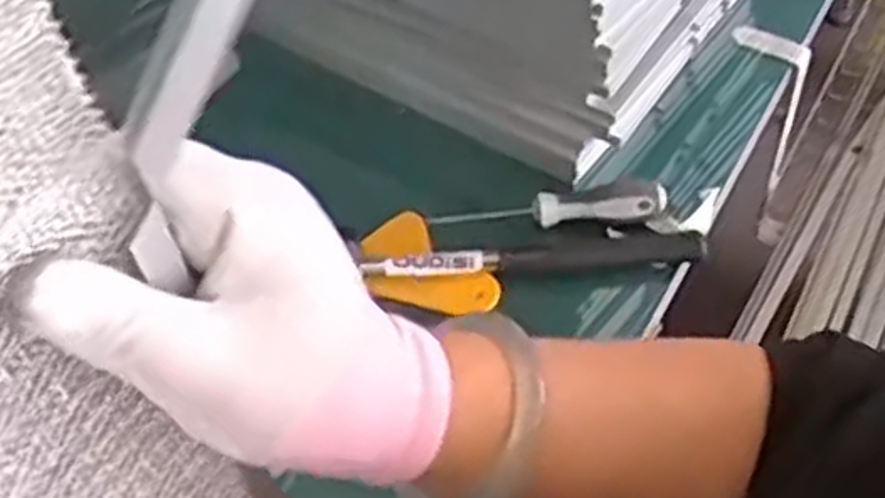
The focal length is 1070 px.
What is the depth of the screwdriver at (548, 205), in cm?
72.0
